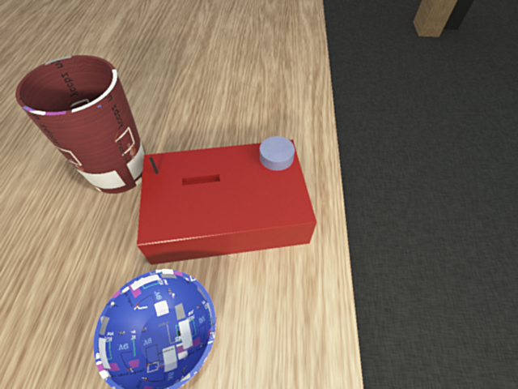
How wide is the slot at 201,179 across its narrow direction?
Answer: 1.1 cm
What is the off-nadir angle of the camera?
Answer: 34°
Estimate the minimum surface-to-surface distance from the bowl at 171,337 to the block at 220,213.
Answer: 2.7 cm
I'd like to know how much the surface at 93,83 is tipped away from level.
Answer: 88°
